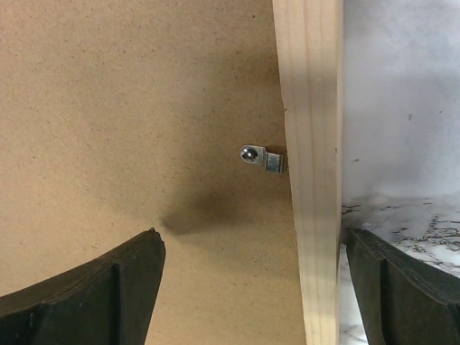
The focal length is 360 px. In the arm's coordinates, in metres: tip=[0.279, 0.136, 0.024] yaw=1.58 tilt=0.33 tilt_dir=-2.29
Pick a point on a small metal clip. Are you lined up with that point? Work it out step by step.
Small metal clip: at (274, 163)
Where the gripper would land: (260, 226)
Offset right in the picture ~ 0.006 m
Offset up in the picture ~ 0.034 m
Picture right, in the arm's axes = (cos(yaw), sin(yaw)) = (cos(1.58), sin(1.58)) = (-0.009, 1.000)
Picture up, in the arm's axes = (-sin(yaw), cos(yaw)) = (-1.000, -0.009)
Move = offset right * picture right + offset up * picture up = 0.006 * (-0.009, 1.000) + 0.034 * (-1.000, -0.009) = (-0.034, 0.006) m
Goal = tip + move = (0.279, 0.136) + (-0.034, 0.006) = (0.245, 0.142) m
Distance to move = sqrt((-0.034)**2 + 0.006**2) = 0.035 m
Lined up (within 0.02 m)? 0.035 >= 0.02, so no
